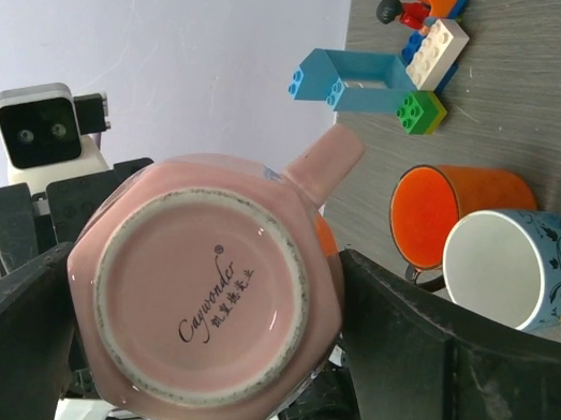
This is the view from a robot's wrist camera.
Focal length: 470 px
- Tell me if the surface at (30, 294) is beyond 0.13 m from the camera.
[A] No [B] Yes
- A
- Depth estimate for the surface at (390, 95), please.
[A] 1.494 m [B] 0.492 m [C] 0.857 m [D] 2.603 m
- B
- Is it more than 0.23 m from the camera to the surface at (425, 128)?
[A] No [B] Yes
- B
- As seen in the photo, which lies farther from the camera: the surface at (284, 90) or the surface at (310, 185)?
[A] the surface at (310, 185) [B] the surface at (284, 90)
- B
